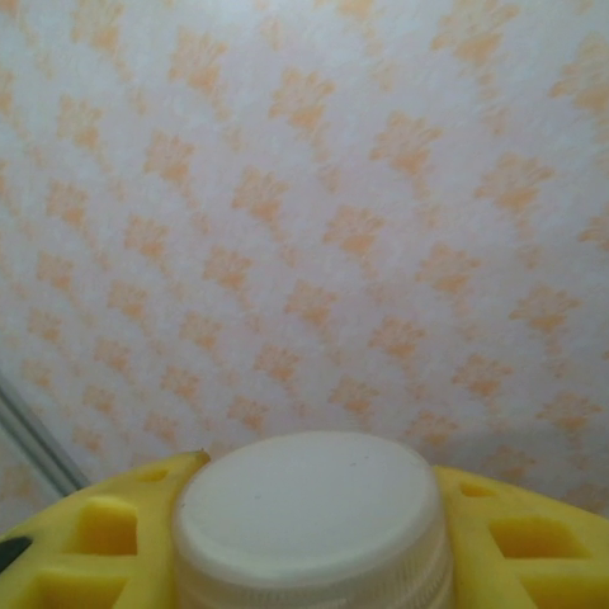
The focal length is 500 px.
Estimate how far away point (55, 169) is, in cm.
50.7
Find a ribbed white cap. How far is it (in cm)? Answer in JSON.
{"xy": [319, 519], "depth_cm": 6.8}
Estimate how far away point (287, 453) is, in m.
0.084
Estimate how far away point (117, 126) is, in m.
0.466
